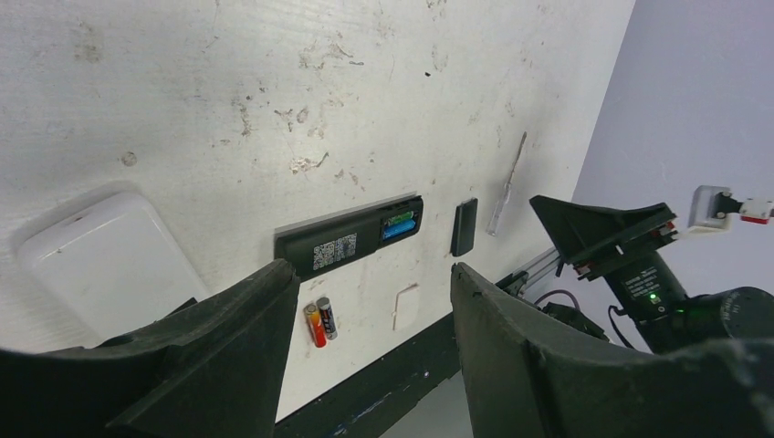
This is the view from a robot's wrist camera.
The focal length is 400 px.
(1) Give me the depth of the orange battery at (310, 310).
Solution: 30.9 cm.
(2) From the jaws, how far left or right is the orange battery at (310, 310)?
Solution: It's 5.3 cm left.
